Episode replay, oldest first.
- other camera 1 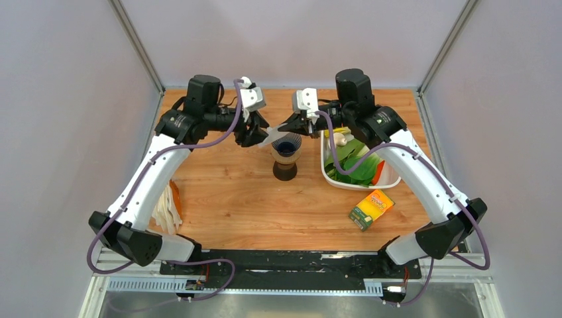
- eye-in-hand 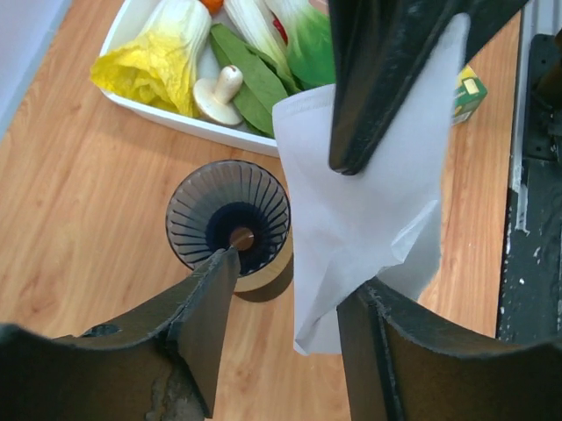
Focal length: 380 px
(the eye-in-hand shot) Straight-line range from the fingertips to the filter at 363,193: 5 cm.
